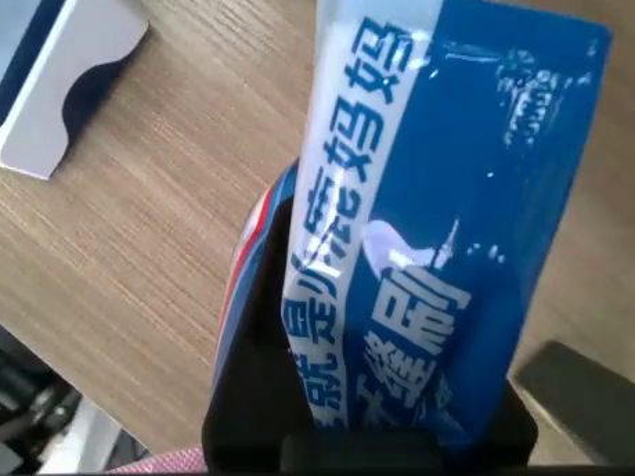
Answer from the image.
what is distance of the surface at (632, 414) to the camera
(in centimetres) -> about 18.8 centimetres
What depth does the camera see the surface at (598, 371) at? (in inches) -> about 8.8 inches
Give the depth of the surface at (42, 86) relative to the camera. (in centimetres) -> about 20.8 centimetres
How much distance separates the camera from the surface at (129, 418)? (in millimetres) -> about 272 millimetres
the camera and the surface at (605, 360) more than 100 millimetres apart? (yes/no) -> yes
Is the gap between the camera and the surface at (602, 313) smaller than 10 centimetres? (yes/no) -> no
